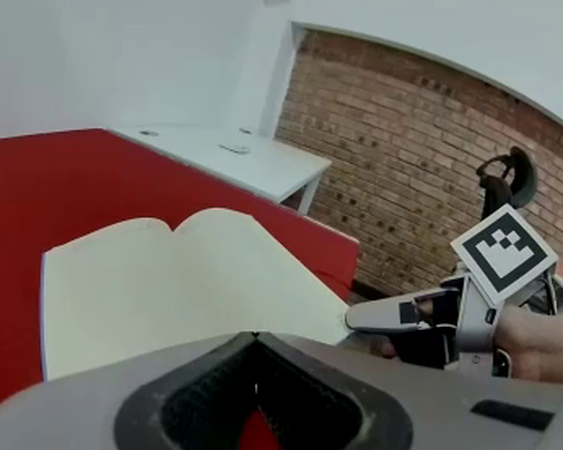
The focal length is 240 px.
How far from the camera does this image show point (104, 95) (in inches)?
22.63

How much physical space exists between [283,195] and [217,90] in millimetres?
810

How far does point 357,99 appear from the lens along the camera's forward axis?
4.218ft

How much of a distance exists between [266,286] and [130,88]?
2.627ft

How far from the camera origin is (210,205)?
15.77 inches

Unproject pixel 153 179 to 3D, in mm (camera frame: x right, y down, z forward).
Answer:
(-240, -86, 421)

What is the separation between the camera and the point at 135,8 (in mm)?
511

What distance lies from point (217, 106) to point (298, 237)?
1.004 m

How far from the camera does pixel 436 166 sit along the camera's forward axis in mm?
1254

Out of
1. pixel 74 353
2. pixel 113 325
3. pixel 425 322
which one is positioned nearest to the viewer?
pixel 74 353

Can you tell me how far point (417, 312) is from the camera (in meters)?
0.201

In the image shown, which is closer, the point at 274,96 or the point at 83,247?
the point at 83,247

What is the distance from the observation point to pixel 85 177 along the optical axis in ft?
1.114

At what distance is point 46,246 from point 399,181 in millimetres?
1508

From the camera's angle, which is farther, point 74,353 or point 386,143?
point 386,143

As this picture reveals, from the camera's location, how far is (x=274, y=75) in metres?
1.204

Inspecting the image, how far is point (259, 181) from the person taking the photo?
0.586m

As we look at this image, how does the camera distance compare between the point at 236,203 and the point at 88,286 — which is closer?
the point at 88,286

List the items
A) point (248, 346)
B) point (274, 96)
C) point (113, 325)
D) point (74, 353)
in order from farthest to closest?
1. point (274, 96)
2. point (113, 325)
3. point (74, 353)
4. point (248, 346)

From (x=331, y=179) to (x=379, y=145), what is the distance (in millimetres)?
347

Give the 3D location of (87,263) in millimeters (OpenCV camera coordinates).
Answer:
(-179, 38, 186)

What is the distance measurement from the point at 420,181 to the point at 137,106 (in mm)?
1426

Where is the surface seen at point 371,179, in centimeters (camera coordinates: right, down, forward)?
(53.2, -26.3, 140.1)
